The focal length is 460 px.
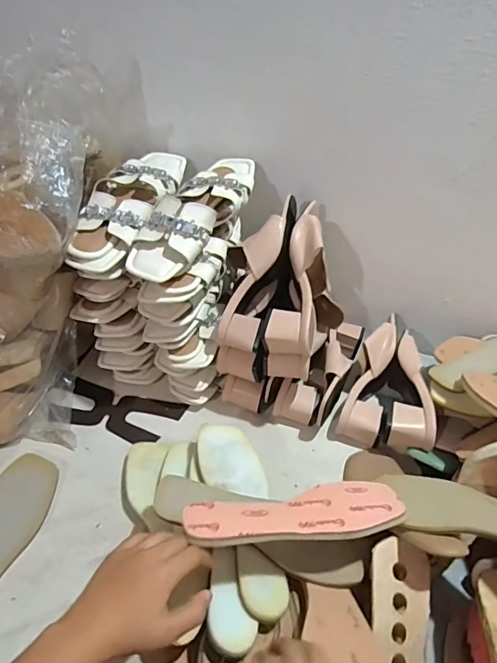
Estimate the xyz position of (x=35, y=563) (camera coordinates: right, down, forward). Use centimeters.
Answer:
(-24.8, 27.1, 53.7)

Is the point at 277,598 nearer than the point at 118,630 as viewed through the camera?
No

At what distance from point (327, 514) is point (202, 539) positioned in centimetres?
13.6

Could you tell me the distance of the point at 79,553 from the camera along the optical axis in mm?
551

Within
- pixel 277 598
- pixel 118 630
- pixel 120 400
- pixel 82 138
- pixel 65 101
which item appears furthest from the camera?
pixel 120 400

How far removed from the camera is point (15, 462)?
0.621 m

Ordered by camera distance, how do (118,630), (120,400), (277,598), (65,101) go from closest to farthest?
(118,630) → (277,598) → (65,101) → (120,400)

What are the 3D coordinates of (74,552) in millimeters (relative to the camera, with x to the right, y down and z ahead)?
(-208, 265, 552)

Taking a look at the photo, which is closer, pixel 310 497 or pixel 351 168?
pixel 310 497

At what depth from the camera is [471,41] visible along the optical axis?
0.540m

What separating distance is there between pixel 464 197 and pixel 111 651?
0.664 m

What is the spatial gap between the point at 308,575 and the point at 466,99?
1.956ft

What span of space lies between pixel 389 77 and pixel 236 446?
1.707 feet

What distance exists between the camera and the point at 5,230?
51.6cm

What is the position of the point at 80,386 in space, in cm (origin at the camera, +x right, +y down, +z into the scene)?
(-25.2, 8.3, 69.5)

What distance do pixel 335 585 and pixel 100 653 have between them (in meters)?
0.253

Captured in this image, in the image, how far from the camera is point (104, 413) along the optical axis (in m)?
0.702

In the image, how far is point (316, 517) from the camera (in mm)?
475

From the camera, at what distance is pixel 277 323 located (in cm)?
61.6

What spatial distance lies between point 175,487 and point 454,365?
44.1cm

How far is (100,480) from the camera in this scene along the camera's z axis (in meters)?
0.616

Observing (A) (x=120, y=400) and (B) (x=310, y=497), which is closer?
(B) (x=310, y=497)

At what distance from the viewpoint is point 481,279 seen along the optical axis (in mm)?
725
